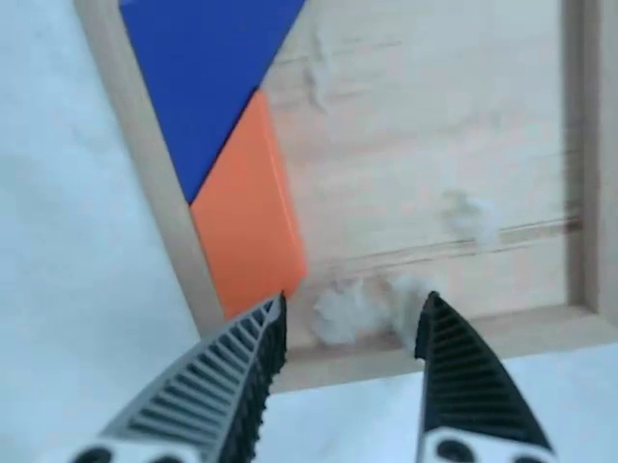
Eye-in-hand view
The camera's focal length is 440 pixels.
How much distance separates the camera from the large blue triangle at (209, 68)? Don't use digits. one hundred millimetres
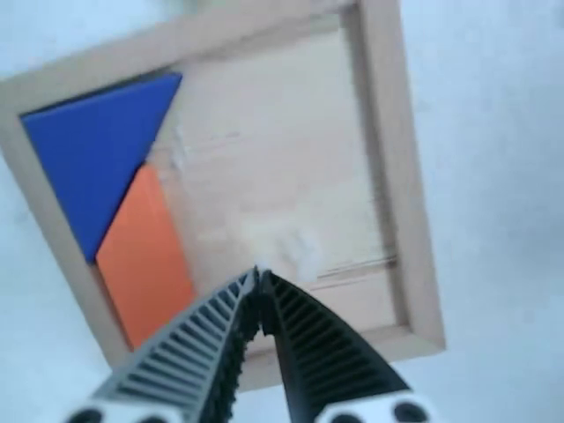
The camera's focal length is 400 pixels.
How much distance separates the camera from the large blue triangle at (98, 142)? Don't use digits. one hundred eighteen millimetres
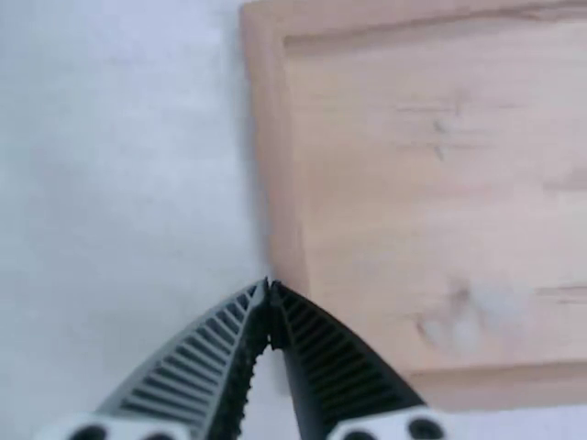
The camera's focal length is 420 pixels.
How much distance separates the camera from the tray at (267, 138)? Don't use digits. one hundred fourteen millimetres
